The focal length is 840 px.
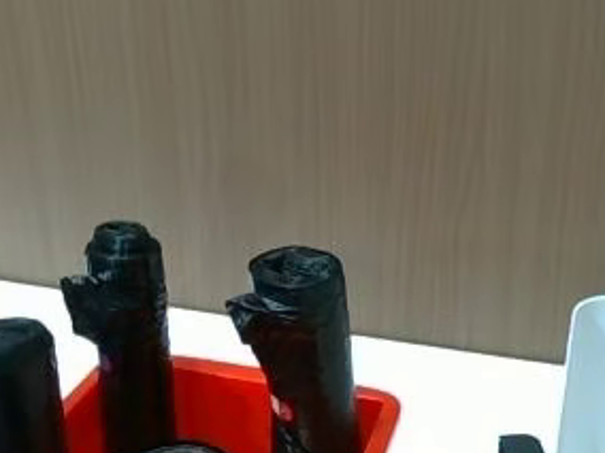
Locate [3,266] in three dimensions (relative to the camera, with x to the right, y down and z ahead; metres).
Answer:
(-0.267, 0.036, 0.751)

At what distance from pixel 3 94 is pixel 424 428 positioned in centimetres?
42.4

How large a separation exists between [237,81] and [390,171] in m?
0.129

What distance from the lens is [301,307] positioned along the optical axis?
1.250 ft

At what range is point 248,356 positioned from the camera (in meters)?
0.634

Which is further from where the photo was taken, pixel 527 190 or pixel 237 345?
pixel 237 345

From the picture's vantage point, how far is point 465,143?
1.889 ft

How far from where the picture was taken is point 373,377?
1.986 ft

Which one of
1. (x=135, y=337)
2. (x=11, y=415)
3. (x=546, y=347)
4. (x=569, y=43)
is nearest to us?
(x=11, y=415)

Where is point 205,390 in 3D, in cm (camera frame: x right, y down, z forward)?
(-5.5, 9.4, 48.3)

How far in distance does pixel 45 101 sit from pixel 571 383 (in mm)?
454

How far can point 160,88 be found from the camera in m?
0.634

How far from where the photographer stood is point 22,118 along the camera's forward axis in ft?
2.243

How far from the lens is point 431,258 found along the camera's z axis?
2.022ft

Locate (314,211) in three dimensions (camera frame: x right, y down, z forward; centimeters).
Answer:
(0.9, -1.1, 63.2)

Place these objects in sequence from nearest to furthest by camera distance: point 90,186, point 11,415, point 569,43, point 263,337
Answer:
point 11,415 → point 263,337 → point 569,43 → point 90,186

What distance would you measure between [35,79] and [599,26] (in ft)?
1.395

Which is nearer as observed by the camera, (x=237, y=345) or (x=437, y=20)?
(x=437, y=20)

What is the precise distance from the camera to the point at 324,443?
41.2 centimetres

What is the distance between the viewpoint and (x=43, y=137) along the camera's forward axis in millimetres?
684

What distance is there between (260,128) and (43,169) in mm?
201

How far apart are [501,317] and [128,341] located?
0.298 metres

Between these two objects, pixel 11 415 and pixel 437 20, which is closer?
pixel 11 415
